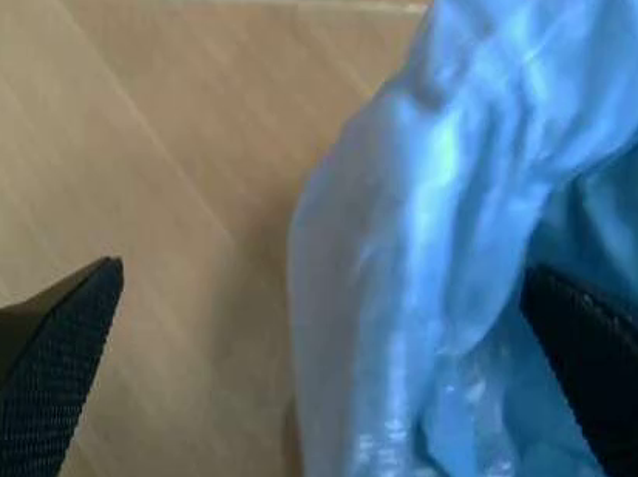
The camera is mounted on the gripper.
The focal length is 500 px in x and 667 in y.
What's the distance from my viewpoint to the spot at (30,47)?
14.7 inches
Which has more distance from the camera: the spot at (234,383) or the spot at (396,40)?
The spot at (396,40)
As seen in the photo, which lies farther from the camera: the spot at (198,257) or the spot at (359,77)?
The spot at (359,77)
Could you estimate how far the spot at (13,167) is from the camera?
13.6 inches
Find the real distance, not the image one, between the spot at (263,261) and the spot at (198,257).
1.8 inches
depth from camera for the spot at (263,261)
13.6 inches
